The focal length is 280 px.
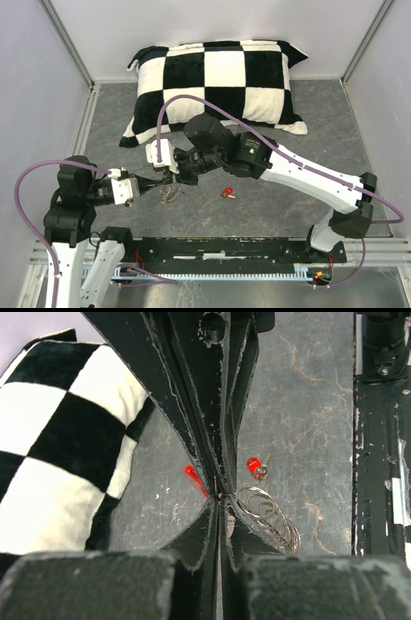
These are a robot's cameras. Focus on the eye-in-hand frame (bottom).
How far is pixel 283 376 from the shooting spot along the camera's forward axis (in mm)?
569

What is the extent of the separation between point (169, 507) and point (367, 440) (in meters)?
0.363

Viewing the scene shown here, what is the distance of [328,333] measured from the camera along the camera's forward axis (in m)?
0.573

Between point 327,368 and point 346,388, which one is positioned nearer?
point 346,388

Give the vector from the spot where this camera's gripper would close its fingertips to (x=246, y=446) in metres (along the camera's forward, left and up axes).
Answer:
(0.374, -0.072, 0.056)

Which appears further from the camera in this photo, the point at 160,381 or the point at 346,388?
the point at 346,388

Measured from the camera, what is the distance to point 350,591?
3.0 cm

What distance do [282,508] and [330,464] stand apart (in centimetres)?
10.6

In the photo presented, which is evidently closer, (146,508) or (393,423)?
(393,423)

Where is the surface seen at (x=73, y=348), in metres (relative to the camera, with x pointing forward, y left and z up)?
(0.610, 0.282, 0.251)

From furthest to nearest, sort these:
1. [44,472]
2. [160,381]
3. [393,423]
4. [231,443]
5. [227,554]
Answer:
[44,472], [393,423], [231,443], [160,381], [227,554]

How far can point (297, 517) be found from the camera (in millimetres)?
421

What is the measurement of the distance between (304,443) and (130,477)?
1.197ft

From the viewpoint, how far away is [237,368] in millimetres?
115

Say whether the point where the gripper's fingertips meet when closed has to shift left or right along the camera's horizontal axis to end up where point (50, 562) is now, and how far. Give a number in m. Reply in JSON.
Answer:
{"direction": "left", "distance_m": 0.026}

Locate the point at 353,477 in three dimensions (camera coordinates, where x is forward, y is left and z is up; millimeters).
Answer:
(415, -230, -18)

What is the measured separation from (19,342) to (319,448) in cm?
74.6

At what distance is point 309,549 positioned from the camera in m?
0.393

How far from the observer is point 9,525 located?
0.432 m

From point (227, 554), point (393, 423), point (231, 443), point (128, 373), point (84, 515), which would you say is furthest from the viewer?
point (128, 373)

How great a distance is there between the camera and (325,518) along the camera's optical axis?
40.3cm

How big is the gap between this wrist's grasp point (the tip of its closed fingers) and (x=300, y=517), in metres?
0.309

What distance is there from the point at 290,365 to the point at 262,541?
567 mm

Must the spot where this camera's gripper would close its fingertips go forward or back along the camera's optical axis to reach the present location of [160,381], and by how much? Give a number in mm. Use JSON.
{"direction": "back", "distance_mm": 52}

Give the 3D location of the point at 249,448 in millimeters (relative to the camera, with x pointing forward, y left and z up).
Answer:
(519, -83, 33)

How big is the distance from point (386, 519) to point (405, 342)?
0.333 metres

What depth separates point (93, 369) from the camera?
0.583 meters
